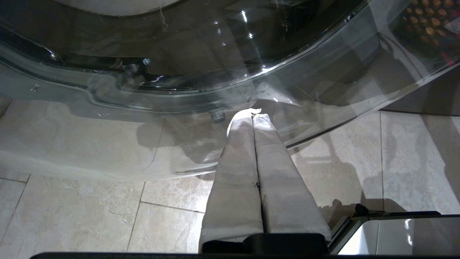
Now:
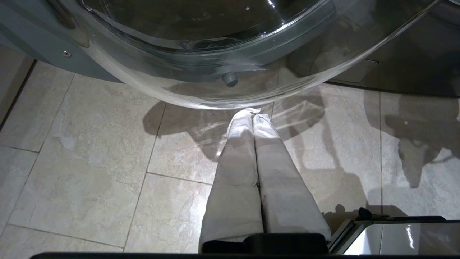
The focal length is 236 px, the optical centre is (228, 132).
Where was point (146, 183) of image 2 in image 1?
[140, 213]
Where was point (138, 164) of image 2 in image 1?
[131, 193]
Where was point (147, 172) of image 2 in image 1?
[141, 201]
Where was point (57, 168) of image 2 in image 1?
[46, 199]
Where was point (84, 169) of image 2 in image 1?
[75, 200]
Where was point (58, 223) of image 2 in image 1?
out of view
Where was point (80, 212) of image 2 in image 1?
[71, 246]
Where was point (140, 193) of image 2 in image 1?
[134, 224]
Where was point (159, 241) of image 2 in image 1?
out of view
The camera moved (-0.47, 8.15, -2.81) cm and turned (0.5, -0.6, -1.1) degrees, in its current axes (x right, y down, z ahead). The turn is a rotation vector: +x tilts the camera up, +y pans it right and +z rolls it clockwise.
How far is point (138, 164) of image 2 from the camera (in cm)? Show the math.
Same point in image 1: (131, 193)
Lens distortion: small
With the camera's turn undone = (131, 193) rotated by (-0.5, 0.6, 1.1) degrees = (132, 193)
Parallax in y = 193 - 164 = 29 px
Pixels from centre = 193 - 132 = 61 px
Depth = (focal length × move down - pixels from centre × move ahead) / parallax = (236 × 8.15 - 61 × (-2.81)) / 29 = (1923.4 - (-171.41)) / 29 = 2094.81 / 29 = 72.2 cm
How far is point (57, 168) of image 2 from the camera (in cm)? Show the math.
Same point in image 1: (46, 199)
Lens distortion: small
With the camera's turn undone = (46, 199) rotated by (-0.5, 0.6, 1.1) degrees = (48, 197)
Parallax in y = 197 - 168 = 29 px
Pixels from centre = 197 - 132 = 65 px
Depth = (focal length × move down - pixels from centre × move ahead) / parallax = (236 × 8.15 - 65 × (-2.81)) / 29 = (1923.4 - (-182.65)) / 29 = 2106.05 / 29 = 72.6 cm
